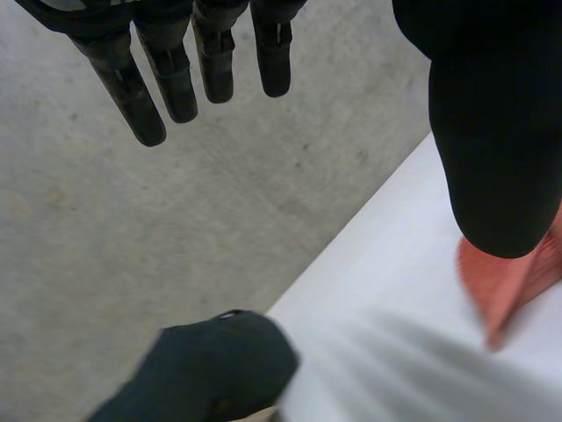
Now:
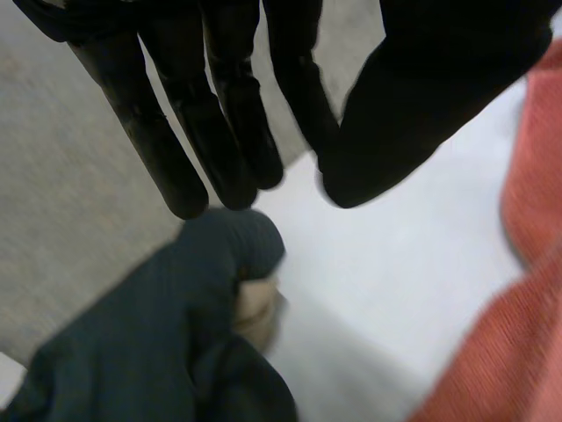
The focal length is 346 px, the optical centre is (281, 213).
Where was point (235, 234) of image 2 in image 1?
[208, 356]
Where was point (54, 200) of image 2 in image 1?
[91, 310]
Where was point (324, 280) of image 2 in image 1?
[329, 401]
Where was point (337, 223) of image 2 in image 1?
[354, 319]
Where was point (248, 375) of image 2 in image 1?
out of view
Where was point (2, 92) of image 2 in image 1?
[46, 218]
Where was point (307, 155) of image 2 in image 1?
[341, 229]
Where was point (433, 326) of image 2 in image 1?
out of view
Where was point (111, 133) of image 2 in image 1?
[138, 238]
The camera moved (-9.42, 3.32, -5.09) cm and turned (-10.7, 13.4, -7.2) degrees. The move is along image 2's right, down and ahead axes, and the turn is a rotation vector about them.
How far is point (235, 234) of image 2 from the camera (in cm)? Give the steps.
In image 1: (208, 356)
Lens distortion: small
With the camera's turn undone = (208, 356) rotated by (10.7, -13.4, 7.2) degrees = (110, 278)
Parallax in x = 110 − 235 = -125 px
Pixels from centre = 110 − 281 = -171 px
Depth = (focal length × move right − pixels from centre × move ahead) ÷ parallax = (346 × (-9.42) − (-171) × (-5.09)) ÷ (-125) = (-3259.32 − 870.39) ÷ (-125) = -4129.71 ÷ (-125) = 33.0 cm
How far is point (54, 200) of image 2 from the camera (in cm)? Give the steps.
In image 1: (91, 310)
Lens distortion: small
With the camera's turn undone = (91, 310) rotated by (10.7, -13.4, 7.2) degrees = (-33, 221)
Parallax in x = -33 − 54 = -87 px
Pixels from centre = -33 − 281 = -314 px
Depth = (focal length × move right − pixels from centre × move ahead) ÷ parallax = (346 × (-9.42) − (-314) × (-5.09)) ÷ (-87) = (-3259.32 − 1598.26) ÷ (-87) = -4857.58 ÷ (-87) = 55.8 cm
